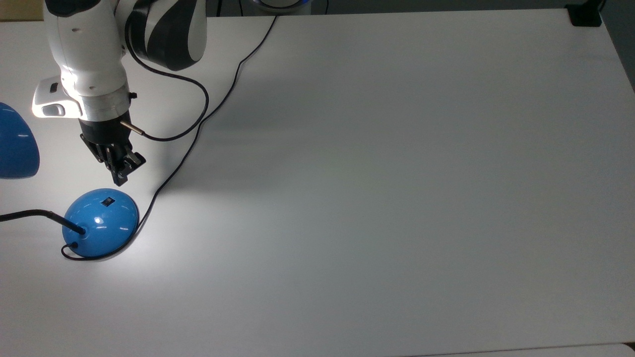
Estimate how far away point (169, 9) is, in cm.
61.2
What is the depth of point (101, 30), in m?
0.559
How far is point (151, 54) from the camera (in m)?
0.636
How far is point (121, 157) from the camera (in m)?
0.732
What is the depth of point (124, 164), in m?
0.772
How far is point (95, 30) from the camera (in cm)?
55.2
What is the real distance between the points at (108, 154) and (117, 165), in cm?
3.9
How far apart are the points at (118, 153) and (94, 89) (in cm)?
14.3
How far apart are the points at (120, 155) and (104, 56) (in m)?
0.195
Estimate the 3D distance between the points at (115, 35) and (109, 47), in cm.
1.9
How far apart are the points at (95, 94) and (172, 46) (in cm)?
12.6
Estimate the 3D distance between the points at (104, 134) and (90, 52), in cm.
14.9
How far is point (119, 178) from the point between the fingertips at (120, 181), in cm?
2.0
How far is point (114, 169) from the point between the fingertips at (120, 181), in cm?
5.2
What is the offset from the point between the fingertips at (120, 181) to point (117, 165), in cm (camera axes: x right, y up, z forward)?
1.8, 2.7, -5.3
